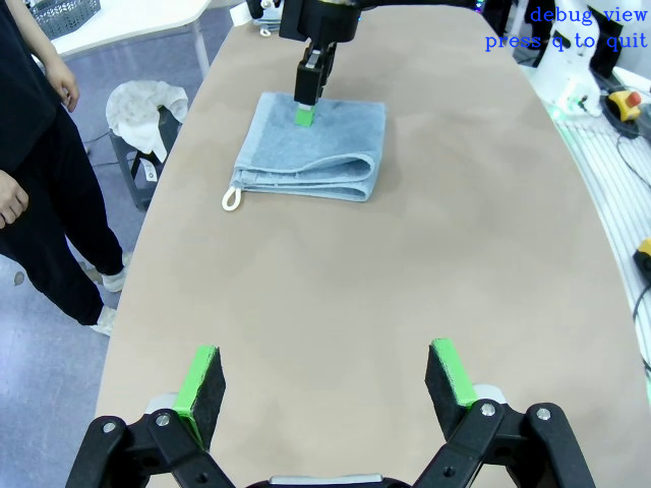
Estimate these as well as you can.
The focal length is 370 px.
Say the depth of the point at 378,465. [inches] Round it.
11 inches.
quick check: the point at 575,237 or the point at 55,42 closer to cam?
The point at 575,237.
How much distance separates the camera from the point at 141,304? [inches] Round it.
14 inches.
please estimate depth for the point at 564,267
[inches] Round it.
15 inches.
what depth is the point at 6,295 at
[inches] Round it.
53 inches.
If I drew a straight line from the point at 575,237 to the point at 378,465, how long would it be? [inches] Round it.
14 inches.
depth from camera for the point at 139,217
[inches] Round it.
61 inches.
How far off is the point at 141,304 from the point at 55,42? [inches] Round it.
43 inches.
